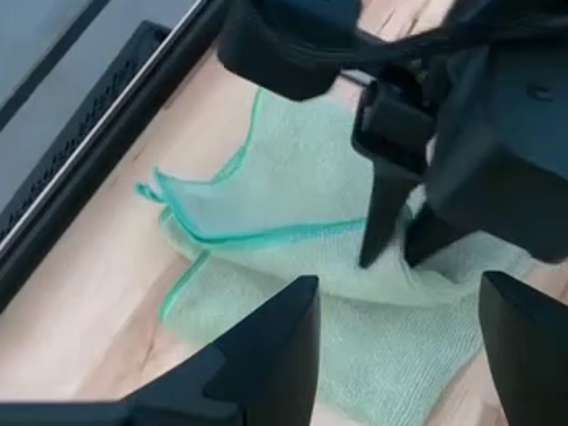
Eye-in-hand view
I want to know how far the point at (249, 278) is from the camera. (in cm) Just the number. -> 36
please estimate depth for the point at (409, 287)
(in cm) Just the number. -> 30
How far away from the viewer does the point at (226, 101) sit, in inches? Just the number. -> 17
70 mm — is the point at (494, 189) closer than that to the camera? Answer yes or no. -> No
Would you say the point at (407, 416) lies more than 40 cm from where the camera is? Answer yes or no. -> No
